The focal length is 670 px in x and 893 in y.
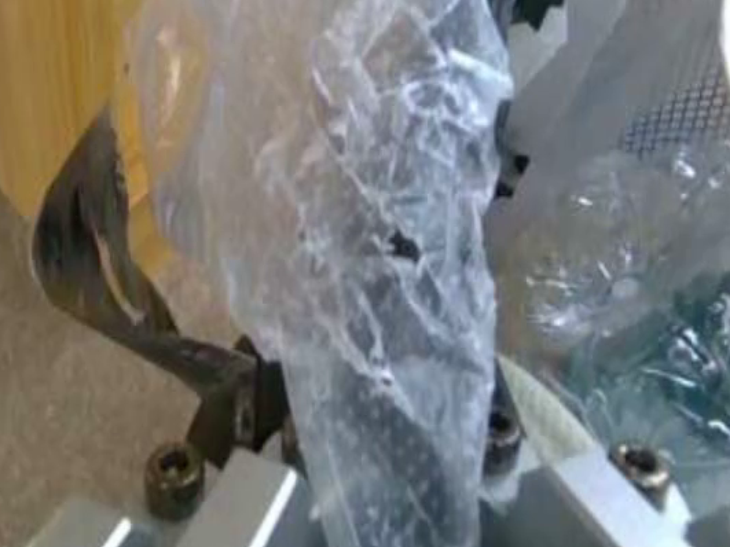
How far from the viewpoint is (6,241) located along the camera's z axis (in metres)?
0.50

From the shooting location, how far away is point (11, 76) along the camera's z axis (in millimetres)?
426

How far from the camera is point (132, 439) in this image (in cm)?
46.7

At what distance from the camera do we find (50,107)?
41.4 centimetres

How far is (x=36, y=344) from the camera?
476mm

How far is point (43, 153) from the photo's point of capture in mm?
447

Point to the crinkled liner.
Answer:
(351, 230)

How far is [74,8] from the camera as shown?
34.8cm

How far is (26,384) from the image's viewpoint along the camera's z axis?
46.1 cm
